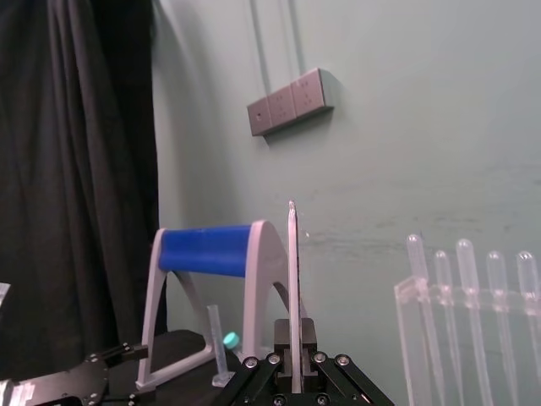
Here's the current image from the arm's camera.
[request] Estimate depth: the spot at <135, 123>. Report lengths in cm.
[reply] 124.2 centimetres.
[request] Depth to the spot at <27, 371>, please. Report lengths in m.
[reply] 1.041 metres.
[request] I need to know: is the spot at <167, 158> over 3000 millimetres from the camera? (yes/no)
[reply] No.
